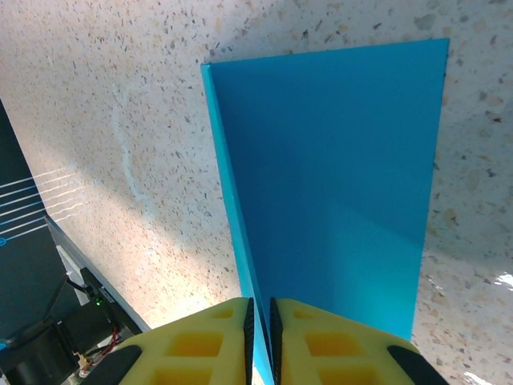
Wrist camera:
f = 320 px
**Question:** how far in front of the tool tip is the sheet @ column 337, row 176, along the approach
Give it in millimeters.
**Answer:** Close to 27 mm.

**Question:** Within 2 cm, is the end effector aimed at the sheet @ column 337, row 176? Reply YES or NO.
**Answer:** NO

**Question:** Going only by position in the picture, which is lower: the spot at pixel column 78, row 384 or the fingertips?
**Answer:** The spot at pixel column 78, row 384 is lower in the picture.

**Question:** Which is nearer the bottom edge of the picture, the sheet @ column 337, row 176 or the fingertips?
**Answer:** The fingertips are closer to the bottom edge than the sheet @ column 337, row 176.

